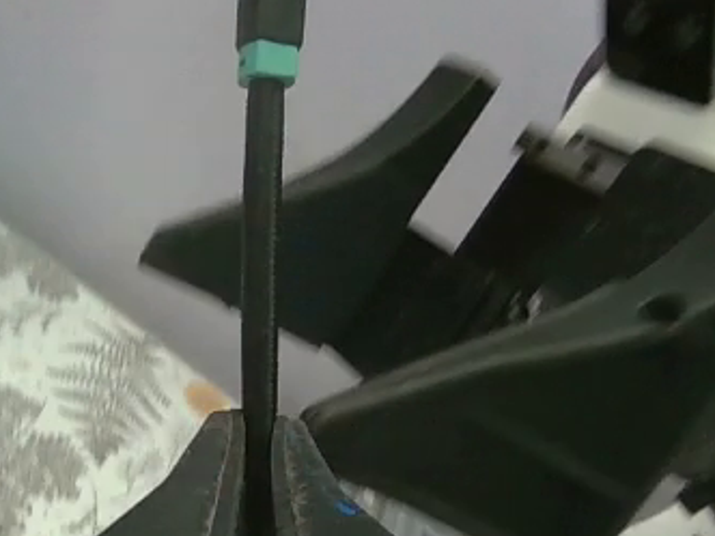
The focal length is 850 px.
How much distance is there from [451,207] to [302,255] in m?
0.42

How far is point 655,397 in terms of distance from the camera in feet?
0.62

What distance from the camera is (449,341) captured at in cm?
25.3

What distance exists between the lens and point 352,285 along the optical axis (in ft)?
0.89

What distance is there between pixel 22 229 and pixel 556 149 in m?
0.60

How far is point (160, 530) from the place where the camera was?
8.8 cm

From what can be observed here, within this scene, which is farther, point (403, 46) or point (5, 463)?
point (403, 46)

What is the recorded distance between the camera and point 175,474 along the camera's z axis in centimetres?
10.7

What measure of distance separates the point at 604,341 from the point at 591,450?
0.03 meters

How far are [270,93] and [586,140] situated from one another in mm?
152

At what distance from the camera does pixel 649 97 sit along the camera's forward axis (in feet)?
0.84

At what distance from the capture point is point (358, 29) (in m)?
0.63

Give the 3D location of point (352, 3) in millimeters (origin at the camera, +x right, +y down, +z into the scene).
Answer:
(-5, -189, 626)

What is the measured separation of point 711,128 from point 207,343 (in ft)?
1.86

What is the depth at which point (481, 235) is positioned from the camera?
0.883 ft

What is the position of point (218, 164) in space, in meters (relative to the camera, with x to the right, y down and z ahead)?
(-0.114, -0.084, 0.690)

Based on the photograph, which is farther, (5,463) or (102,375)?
(102,375)

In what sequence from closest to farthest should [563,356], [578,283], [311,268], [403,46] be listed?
[563,356] < [578,283] < [311,268] < [403,46]

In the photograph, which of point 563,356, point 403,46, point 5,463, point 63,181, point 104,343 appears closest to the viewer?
point 563,356

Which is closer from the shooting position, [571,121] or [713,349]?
[713,349]

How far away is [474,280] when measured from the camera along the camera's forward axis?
255mm

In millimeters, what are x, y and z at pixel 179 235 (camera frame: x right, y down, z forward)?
(-50, -9, 234)

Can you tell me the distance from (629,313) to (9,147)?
0.66 meters
